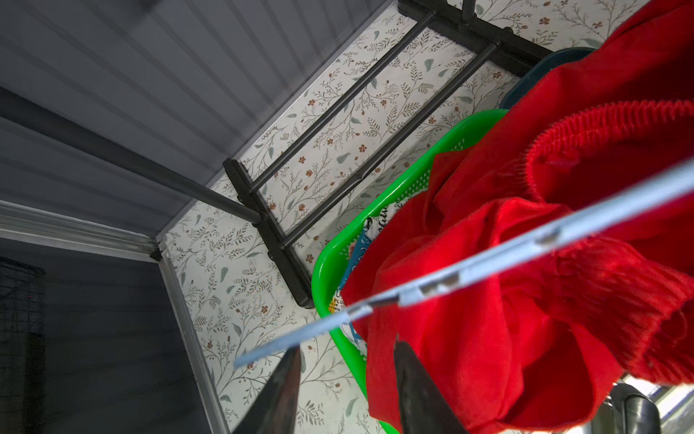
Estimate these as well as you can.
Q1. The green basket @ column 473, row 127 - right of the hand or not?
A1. yes

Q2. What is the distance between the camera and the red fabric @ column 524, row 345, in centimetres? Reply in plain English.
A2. The red fabric has a depth from the camera of 17.1 cm.

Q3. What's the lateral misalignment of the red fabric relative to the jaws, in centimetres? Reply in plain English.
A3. To be in line with the red fabric, the fingertips should slide 12.5 cm to the right.

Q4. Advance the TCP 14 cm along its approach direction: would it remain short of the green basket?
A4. yes

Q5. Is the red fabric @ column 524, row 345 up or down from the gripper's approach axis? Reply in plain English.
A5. For pointing at the red fabric @ column 524, row 345, the required vertical shift in the gripper's own frame is down.

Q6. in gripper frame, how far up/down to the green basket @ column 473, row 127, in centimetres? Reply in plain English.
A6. For the arm to point straight at the green basket @ column 473, row 127, its up/down shift in gripper coordinates is 3.8 cm up.

